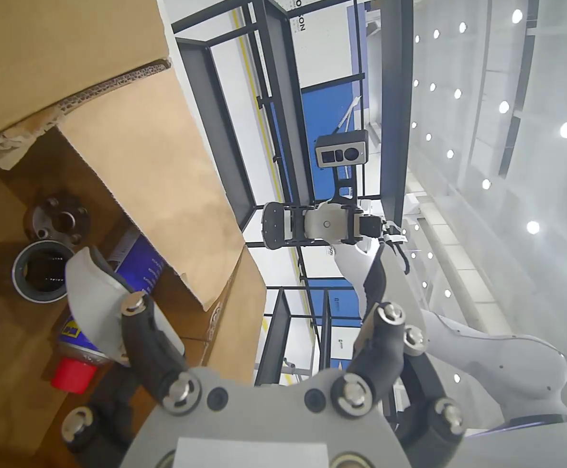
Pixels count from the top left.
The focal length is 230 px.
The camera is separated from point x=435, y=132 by 4.908 m.
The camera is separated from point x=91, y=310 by 0.068 m.
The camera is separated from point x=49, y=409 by 0.184 m.
